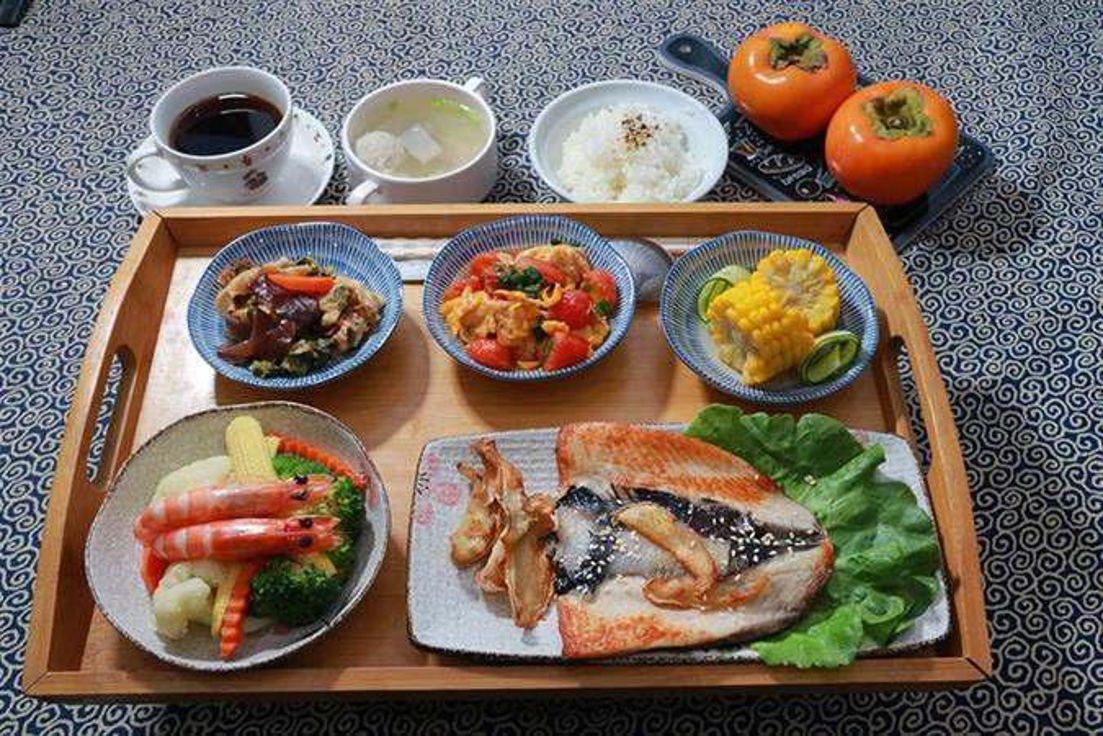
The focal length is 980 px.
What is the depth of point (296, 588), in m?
0.431
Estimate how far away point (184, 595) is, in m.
0.428
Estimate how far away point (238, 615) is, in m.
0.430
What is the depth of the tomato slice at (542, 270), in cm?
53.9
